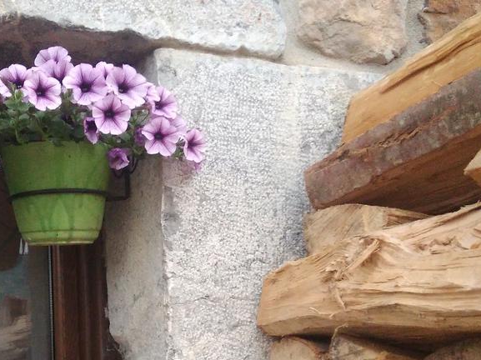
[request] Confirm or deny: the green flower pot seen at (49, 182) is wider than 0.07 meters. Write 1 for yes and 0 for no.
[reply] 1
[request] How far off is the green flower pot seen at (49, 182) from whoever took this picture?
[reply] Roughly 1.67 meters.
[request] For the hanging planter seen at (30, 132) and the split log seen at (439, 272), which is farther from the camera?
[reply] I think the hanging planter.
